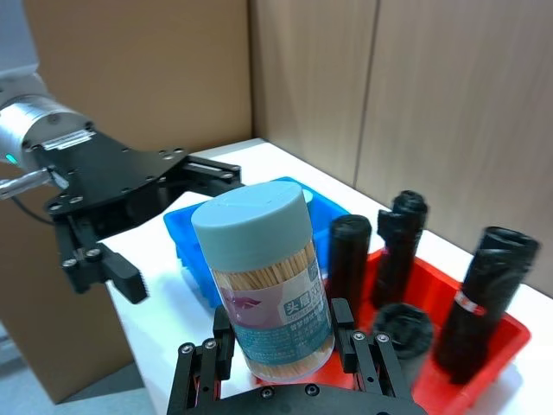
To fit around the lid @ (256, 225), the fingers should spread 0.042 meters.
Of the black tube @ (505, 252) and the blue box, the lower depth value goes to the black tube.
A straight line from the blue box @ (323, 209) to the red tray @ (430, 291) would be 0.198 meters long.
